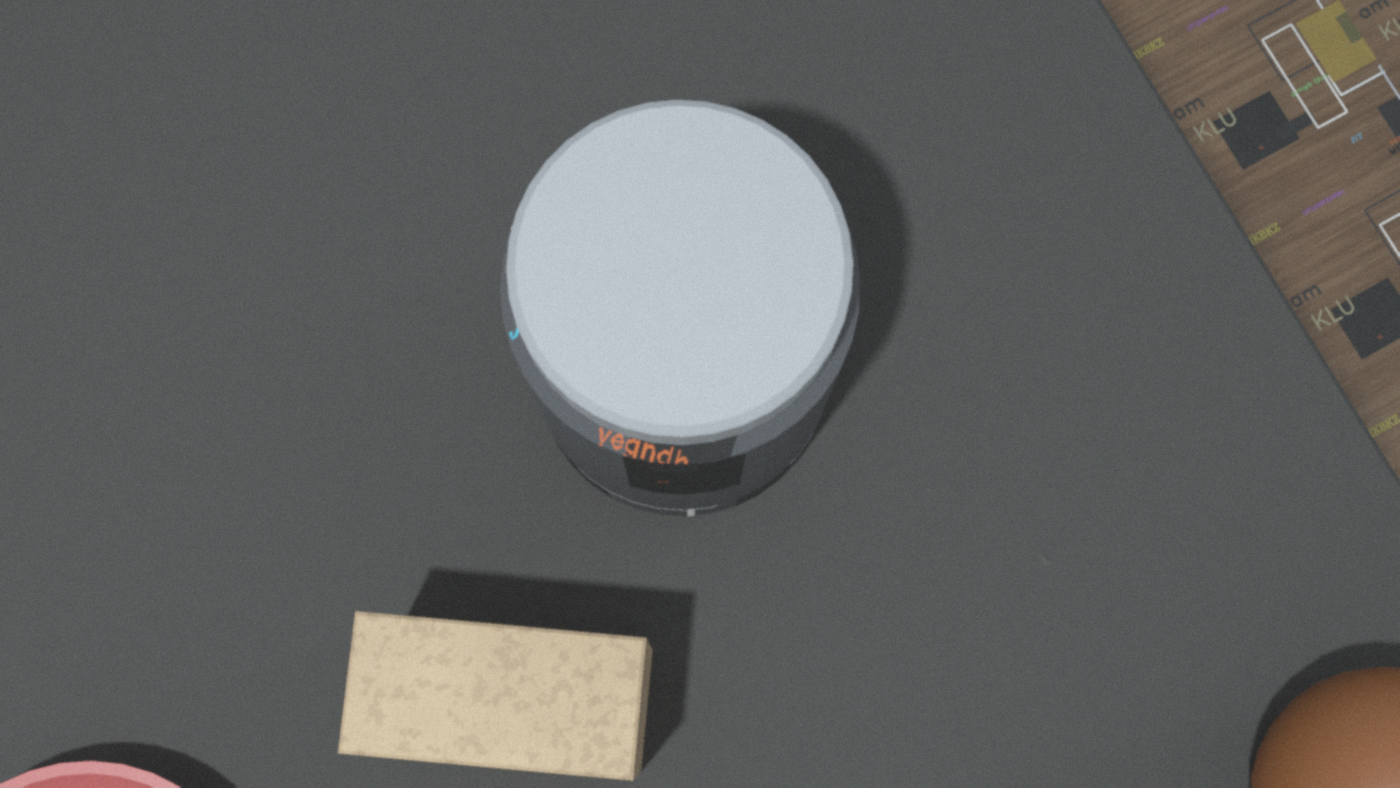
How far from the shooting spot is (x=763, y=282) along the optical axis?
1.250 feet

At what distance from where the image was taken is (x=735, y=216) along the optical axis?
384 mm

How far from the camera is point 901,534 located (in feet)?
1.641

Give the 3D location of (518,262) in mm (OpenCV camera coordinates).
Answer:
(-37, -27, 382)

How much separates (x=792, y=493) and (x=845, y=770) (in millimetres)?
75

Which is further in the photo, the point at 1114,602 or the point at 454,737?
the point at 1114,602

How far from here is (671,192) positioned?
38.4cm

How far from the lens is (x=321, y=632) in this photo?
0.495 m

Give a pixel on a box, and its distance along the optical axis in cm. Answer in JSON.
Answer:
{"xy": [496, 696], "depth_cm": 42.3}

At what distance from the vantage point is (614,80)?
0.522 meters

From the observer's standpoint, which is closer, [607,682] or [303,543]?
[607,682]

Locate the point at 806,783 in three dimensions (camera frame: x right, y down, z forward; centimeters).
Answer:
(2.8, 10.3, 48.9)

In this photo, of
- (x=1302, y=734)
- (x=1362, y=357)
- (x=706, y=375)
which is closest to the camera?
(x=706, y=375)

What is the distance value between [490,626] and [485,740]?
2.6 cm

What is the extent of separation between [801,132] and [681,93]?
36 millimetres

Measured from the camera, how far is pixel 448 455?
19.82 inches

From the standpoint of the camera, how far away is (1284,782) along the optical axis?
444 mm

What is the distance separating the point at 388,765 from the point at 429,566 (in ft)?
0.175
